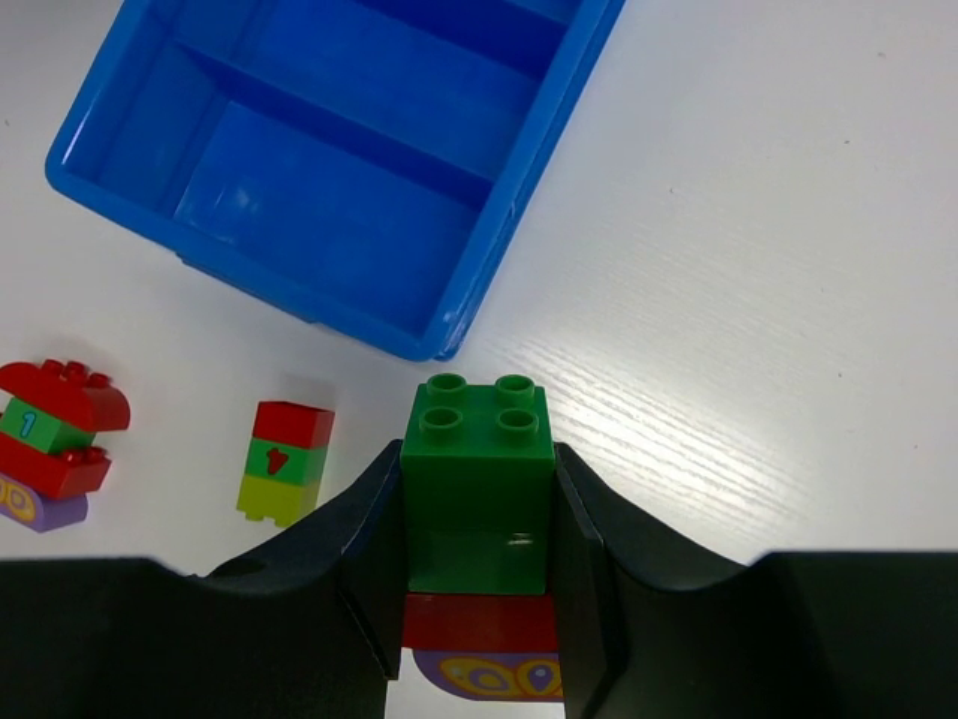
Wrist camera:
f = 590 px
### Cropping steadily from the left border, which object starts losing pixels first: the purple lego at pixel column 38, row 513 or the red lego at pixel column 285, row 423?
the purple lego

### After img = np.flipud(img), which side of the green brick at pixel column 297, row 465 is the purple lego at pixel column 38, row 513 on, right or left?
left

